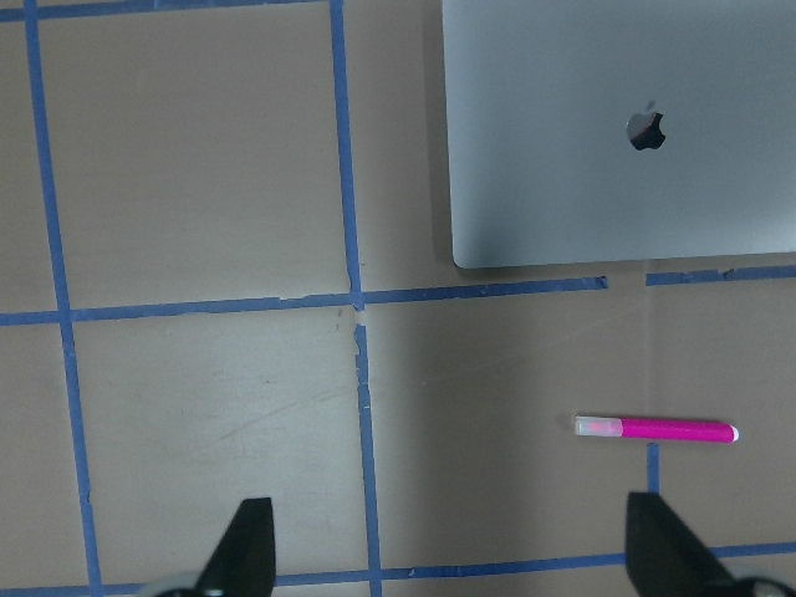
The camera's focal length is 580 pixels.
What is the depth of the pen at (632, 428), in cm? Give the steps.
Physical size ≈ 13.4 cm
Edge pixels: (574, 426), (737, 432)
Size in pixels = sqrt((737 - 574)^2 + (432 - 426)^2) = 163 px
Distance = focal length * physical size / size in pixels = 580 * 13.4 / 163 = 47.7 cm
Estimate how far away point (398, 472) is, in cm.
48.6
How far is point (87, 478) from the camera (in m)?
0.485
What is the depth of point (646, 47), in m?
0.442
